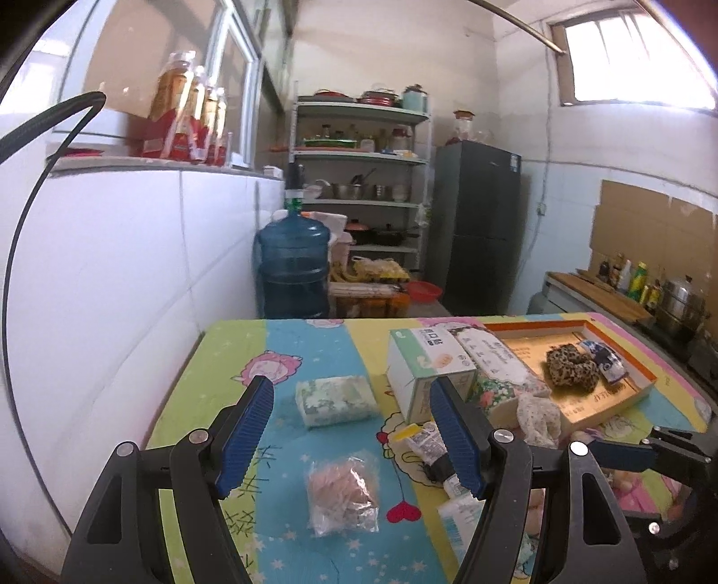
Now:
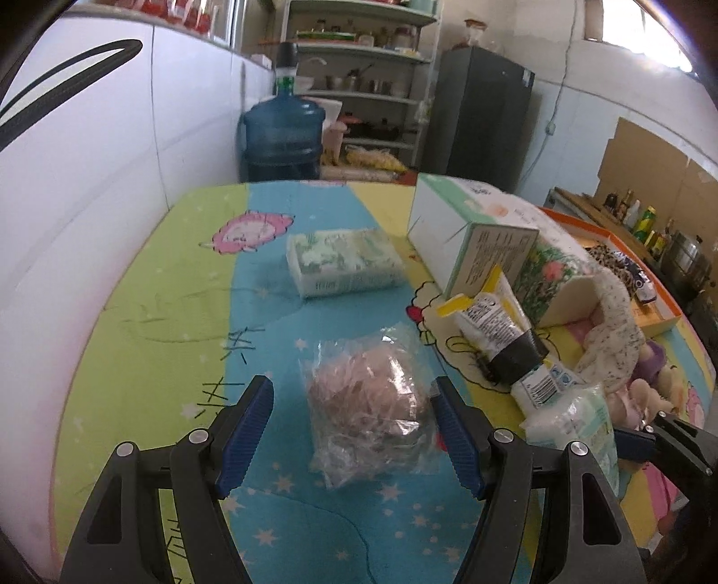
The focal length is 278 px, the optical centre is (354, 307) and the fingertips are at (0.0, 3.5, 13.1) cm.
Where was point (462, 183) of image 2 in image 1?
[422, 335]
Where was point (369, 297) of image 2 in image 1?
[351, 427]
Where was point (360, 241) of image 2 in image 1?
[346, 387]
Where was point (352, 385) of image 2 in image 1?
[329, 484]
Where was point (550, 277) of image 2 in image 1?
[485, 403]
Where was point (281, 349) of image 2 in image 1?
[292, 460]
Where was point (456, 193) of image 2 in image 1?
[413, 349]
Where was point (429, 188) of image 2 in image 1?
[395, 344]
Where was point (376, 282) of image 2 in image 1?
[356, 417]
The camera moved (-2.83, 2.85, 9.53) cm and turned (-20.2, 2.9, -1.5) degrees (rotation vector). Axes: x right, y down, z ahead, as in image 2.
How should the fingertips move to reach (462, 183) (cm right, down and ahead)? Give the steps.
In image 1: (422, 335)
Lens distortion: too large to triangulate
Estimated depth ≈ 19.7 cm
Right of the camera ≈ 8.8 cm
Down from the camera ≈ -10.1 cm
Offset = (right, down, depth) − fingertips = (8.8, -10.1, 19.7) − (0.0, 3.5, 13.1) = (8.8, -13.6, 6.6) cm
If I closed now, would that point be between the fingertips? no
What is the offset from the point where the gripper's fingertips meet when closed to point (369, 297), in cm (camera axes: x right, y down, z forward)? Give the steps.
In image 1: (351, 427)
Lens distortion: small
Corrected for the turn = (351, 427) rotated by (20.2, -2.9, 1.5) degrees = (336, 322)
Disparity in x = 336 − 369 = -33 px
Pixels from centre = 336 − 354 = -18 px
Depth = (focal length × move right − pixels from centre × move ahead) / disparity = (278 × (-2.83) − (-18) × 9.53) / (-33) = (-786.74 − (-171.54)) / (-33) = -615.2 / (-33) = 18.6 cm
Right of the camera = (x − centre x) × depth / focal length = (369 − 354) × 18.6 / 278 = 1.0 cm
Down from the camera = (y − centre y) × depth / focal length = (297 − 307) × 18.6 / 278 = -0.7 cm
Offset = (right, down, depth) − fingertips = (1.0, -0.7, 18.6) − (0.0, 3.5, 13.1) = (1.0, -4.2, 5.5) cm
If I closed now, would that point be between the fingertips? no
